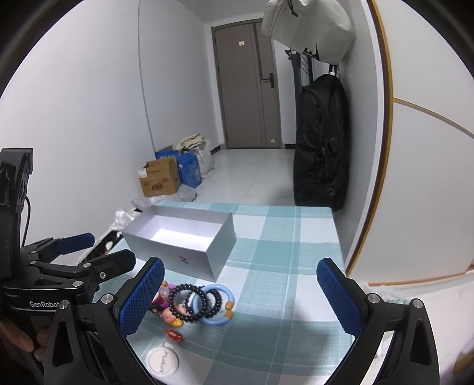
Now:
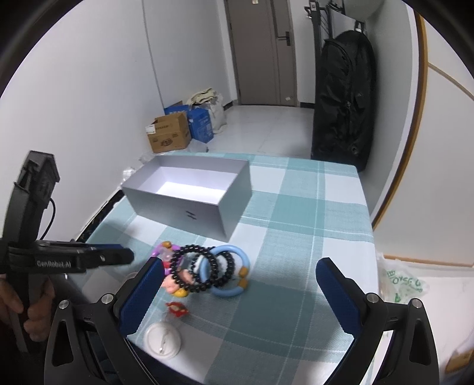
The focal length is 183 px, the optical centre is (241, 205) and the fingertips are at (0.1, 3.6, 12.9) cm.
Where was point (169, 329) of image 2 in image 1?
[167, 352]
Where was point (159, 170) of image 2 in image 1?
[154, 218]
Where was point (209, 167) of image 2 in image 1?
[198, 218]
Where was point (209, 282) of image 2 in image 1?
[201, 313]
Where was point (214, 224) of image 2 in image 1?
[204, 267]
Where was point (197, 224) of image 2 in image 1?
[189, 267]
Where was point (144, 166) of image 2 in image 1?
[140, 214]
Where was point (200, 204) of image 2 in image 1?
[191, 251]
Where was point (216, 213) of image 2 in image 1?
[205, 259]
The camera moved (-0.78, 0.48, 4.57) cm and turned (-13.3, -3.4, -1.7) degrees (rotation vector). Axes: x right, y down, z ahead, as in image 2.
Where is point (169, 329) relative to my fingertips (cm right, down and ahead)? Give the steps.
Same point in image 1: (167, 352)
Lens distortion: too large to triangulate
Estimated depth ≈ 14.4 cm
Right of the camera ≈ -7.4 cm
Down from the camera ≈ 12.6 cm
Offset = (right, down, depth) - fingertips = (-7.4, 12.6, 14.4) - (0.1, 3.6, 12.9) = (-7.5, 9.0, 1.5) cm
Would closing now pinch that exact spot? no
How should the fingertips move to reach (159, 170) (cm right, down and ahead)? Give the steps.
Same point in image 1: (154, 218)
Lens distortion: small
With the camera's turn undone = (154, 218) rotated by (13.3, 3.4, 1.7) degrees = (166, 173)
Shift in x = 166 - 159 = 7 px, too small to triangulate
Estimated depth ≈ 31.5 cm
Right of the camera ≈ -15.5 cm
Down from the camera ≈ -6.6 cm
Offset = (right, down, depth) - fingertips = (-15.5, -6.6, 31.5) - (0.1, 3.6, 12.9) = (-15.6, -10.2, 18.6) cm
Would closing now pinch that exact spot? no
